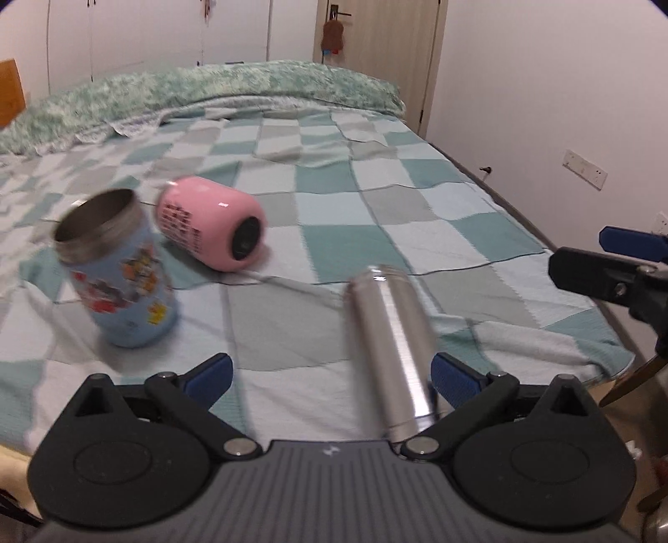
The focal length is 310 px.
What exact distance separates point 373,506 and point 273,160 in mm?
539

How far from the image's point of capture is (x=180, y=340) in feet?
0.75

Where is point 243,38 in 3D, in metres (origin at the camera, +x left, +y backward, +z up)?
(0.568, -1.480, 1.505)

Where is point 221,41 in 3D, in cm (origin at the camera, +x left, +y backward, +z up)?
(70.5, -145.7, 148.4)

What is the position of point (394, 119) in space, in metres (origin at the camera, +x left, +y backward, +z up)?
(-0.178, -0.812, 0.459)

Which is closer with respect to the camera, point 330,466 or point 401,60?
point 330,466

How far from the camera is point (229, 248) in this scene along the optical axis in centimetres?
27.0

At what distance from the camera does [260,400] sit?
194 mm

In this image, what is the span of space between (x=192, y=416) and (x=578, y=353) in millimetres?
297

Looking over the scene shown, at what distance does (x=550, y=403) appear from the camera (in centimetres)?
6.6

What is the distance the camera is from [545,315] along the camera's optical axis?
0.873 ft

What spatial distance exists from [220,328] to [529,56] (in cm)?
179.6

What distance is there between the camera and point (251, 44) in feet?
4.99

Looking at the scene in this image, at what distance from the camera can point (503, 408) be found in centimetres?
7.7

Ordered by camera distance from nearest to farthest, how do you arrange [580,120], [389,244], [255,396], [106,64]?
[255,396], [389,244], [580,120], [106,64]

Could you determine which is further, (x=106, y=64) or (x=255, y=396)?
(x=106, y=64)

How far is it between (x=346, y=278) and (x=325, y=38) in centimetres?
197.9

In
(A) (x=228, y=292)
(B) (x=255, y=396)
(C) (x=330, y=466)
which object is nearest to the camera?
(C) (x=330, y=466)

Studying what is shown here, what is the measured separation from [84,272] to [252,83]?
86.8cm

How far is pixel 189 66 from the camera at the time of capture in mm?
1509

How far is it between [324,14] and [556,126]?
1.52m

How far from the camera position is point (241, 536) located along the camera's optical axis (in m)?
0.04

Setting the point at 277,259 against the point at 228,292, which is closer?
the point at 228,292
